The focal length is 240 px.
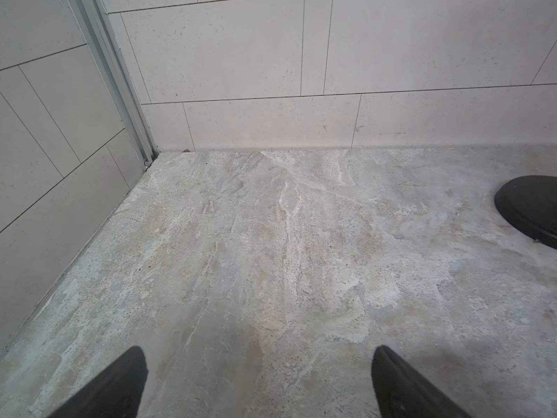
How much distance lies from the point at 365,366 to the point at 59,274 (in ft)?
1.282

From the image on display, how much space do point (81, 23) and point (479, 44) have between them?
0.568 meters

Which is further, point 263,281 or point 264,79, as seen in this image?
point 264,79

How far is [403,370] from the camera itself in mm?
76

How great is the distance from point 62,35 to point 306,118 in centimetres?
37.5

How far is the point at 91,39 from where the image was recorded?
13.75 inches

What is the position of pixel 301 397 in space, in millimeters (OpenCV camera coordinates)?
(17, 129, 167)

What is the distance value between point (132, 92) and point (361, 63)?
38.7 cm

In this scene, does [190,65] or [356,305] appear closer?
[356,305]

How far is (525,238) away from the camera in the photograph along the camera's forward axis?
27.5 cm

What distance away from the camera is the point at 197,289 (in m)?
0.231

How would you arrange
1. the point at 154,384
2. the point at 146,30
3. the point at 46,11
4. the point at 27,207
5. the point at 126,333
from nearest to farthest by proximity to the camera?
the point at 154,384
the point at 126,333
the point at 27,207
the point at 46,11
the point at 146,30

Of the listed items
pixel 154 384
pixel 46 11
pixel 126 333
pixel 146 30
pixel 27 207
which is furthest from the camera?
pixel 146 30

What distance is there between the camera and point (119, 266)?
0.828ft

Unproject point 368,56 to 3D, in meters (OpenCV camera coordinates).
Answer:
(0.133, -0.212, 0.380)

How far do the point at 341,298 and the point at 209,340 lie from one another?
0.125 m

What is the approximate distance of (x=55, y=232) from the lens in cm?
29.7

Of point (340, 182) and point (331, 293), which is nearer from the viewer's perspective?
point (331, 293)

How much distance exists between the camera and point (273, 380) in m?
0.175

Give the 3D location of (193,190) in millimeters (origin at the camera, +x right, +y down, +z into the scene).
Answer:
(-132, -25, 352)

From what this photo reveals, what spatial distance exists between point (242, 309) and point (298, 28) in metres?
0.368

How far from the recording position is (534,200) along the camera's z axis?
0.293m

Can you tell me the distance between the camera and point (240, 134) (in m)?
0.458
